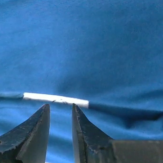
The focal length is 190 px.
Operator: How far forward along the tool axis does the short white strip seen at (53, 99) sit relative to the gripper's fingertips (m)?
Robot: 0.022 meters
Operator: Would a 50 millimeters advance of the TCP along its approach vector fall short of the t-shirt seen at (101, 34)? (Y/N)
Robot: N
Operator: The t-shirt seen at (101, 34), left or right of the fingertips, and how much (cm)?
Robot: Right: 3.1 centimeters
